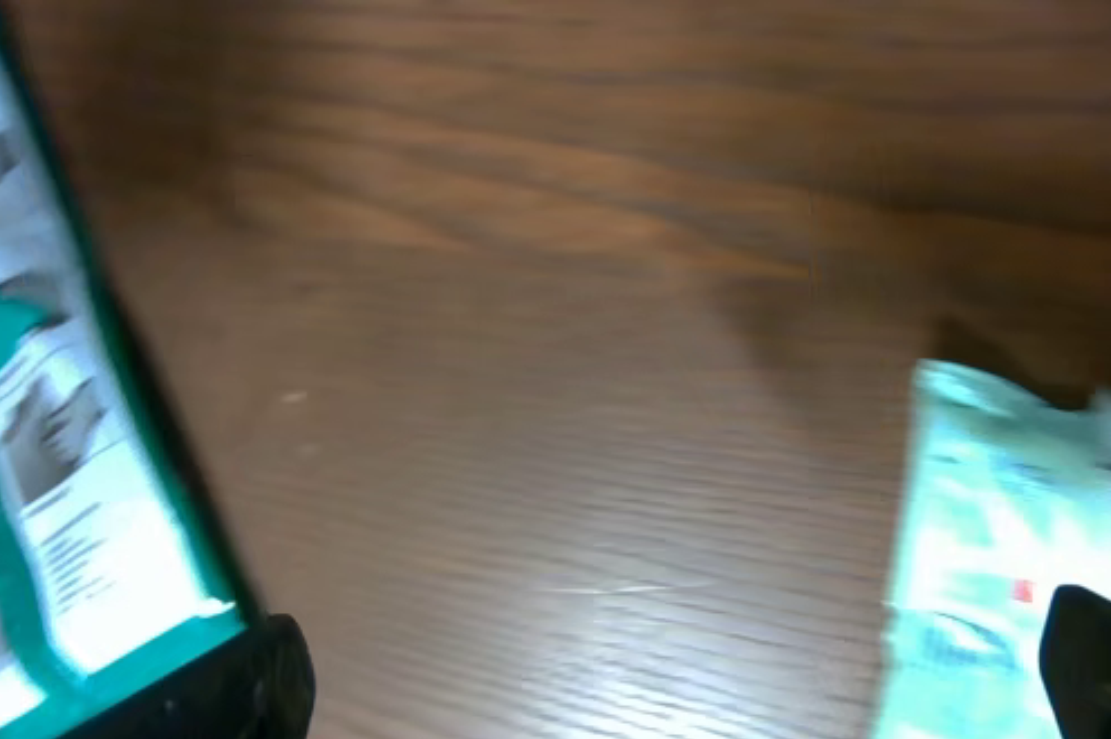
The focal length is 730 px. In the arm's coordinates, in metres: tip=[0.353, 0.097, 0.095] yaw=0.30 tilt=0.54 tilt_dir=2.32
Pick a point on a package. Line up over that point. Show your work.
Package: at (1096, 500)
Where the gripper would land: (757, 548)
Offset right in the image ≈ 0.075 m
Offset up in the image ≈ 0.018 m
Image right, in the arm's axes = (cos(yaw), sin(yaw)) = (cos(0.30), sin(0.30)) = (0.955, 0.296)
Image up, in the arm's axes = (-sin(yaw), cos(yaw)) = (-0.296, 0.955)
Move = offset right × image right + offset up × image up = 0.075 × (0.955, 0.296) + 0.018 × (-0.296, 0.955) = (0.066, 0.039) m
Goal = tip + move = (0.353, 0.097) + (0.066, 0.039) = (0.419, 0.136) m
Length of the move = √(0.066² + 0.039²) = 0.077 m
Lined up to begin with (within 0.02 m)? 0.077 ≥ 0.02, so no
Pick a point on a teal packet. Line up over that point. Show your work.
Teal packet: at (95, 583)
Where the gripper would land: (757, 548)
Offset right in the image ≈ -0.216 m
Offset up in the image ≈ -0.019 m
Image right, in the arm's axes = (cos(yaw), sin(yaw)) = (cos(0.30), sin(0.30)) = (0.955, 0.296)
Image up, in the arm's axes = (-sin(yaw), cos(yaw)) = (-0.296, 0.955)
Move = offset right × image right + offset up × image up = -0.216 × (0.955, 0.296) + (-0.019) × (-0.296, 0.955) = (-0.201, -0.082) m
Goal = tip + move = (0.353, 0.097) + (-0.201, -0.082) = (0.152, 0.015) m
Length of the move = √((-0.201)² + (-0.082)²) = 0.217 m
Lined up to begin with (within 0.02 m)? 0.217 ≥ 0.02, so no
